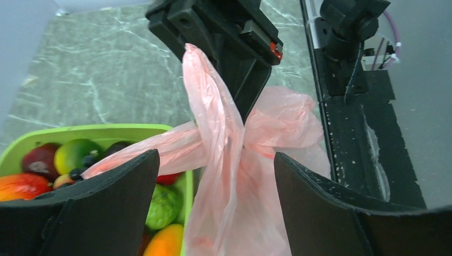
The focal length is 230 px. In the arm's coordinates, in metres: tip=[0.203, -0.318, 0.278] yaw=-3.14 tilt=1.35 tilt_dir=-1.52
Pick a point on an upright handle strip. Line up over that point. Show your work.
Upright handle strip: pixel (210, 117)
Spot straight below the gripper: (221, 165)
Gap right in the picture ≈ -0.005 m
Gap up in the picture ≈ 0.030 m
Picture right, in the arm's axes = (cos(yaw), sin(yaw)) = (cos(-3.14), sin(-3.14)) = (-1.000, -0.002)
Picture up, in the arm's axes = (-sin(yaw), cos(yaw)) = (0.002, -1.000)
Move = gap right * picture right + gap up * picture up = -0.005 * (-1.000, -0.002) + 0.030 * (0.002, -1.000) = (0.005, -0.030) m
New position = tip + move = (0.203, -0.318) + (0.005, -0.030) = (0.208, -0.348) m
Length of the move = sqrt(0.005^2 + (-0.030)^2) = 0.030 m
Lined up before moving (within 0.02 m)? 0.030 >= 0.02, so no
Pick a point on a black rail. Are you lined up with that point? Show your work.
Black rail: pixel (352, 133)
Spot straight below the gripper: (221, 165)
Gap right in the picture ≈ 0.185 m
Gap up in the picture ≈ 0.124 m
Picture right, in the arm's axes = (cos(yaw), sin(yaw)) = (cos(-3.14), sin(-3.14)) = (-1.000, -0.002)
Picture up, in the arm's axes = (-sin(yaw), cos(yaw)) = (0.002, -1.000)
Move = gap right * picture right + gap up * picture up = 0.185 * (-1.000, -0.002) + 0.124 * (0.002, -1.000) = (-0.185, -0.124) m
New position = tip + move = (0.203, -0.318) + (-0.185, -0.124) = (0.018, -0.442) m
Length of the move = sqrt((-0.185)^2 + (-0.124)^2) = 0.223 m
Lined up (within 0.02 m)? 0.223 >= 0.02, so no
